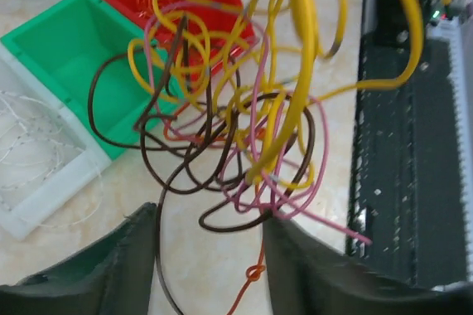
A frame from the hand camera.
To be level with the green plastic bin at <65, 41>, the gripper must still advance 33.1 centimetres.
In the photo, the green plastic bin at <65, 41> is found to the left of the gripper.
